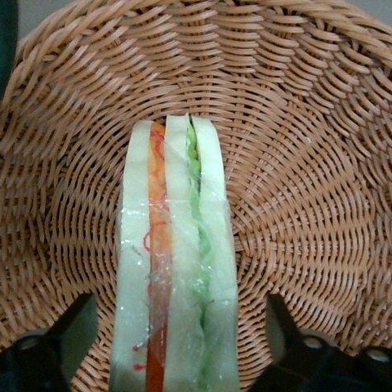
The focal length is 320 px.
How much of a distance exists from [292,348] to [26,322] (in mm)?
171

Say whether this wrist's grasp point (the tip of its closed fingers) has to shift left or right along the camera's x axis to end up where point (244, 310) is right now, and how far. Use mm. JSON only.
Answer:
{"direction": "right", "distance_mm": 39}

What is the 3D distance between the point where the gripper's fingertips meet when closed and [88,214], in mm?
90

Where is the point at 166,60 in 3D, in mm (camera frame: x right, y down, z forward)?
(-17, -79, 186)

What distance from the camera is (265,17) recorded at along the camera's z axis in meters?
0.16

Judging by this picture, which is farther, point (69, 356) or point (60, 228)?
point (60, 228)

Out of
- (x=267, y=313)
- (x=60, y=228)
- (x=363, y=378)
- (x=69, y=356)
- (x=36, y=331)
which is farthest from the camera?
(x=60, y=228)

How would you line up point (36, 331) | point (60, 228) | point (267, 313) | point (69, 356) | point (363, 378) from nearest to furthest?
point (363, 378) < point (69, 356) < point (267, 313) < point (36, 331) < point (60, 228)

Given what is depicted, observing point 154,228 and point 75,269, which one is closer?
point 154,228

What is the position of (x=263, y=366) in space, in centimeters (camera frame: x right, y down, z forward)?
(4.7, 11.8, 21.6)

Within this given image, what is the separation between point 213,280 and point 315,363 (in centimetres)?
4.9

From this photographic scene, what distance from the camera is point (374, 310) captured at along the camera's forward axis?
7.84 inches

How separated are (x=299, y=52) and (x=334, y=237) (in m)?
0.11

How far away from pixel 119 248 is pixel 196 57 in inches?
4.79

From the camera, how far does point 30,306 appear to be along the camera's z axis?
0.667ft

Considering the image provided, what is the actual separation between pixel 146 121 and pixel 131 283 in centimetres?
9.8

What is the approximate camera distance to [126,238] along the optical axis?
0.446ft

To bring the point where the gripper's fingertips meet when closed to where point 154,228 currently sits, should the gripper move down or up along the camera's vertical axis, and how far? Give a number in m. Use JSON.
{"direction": "up", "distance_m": 0.040}

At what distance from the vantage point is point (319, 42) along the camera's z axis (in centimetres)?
16.0

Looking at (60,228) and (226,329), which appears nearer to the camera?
(226,329)

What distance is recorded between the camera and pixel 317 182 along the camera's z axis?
7.80 inches

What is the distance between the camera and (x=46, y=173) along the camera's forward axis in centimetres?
20.3

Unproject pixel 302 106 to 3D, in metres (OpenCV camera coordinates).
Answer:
(0.066, -0.055, 0.194)

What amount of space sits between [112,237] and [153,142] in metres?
0.08

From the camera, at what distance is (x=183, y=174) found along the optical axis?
15.4cm

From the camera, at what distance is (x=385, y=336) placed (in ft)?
0.62

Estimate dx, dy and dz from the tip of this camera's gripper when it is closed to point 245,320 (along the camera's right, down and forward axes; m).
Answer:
(0.040, 0.030, 0.051)
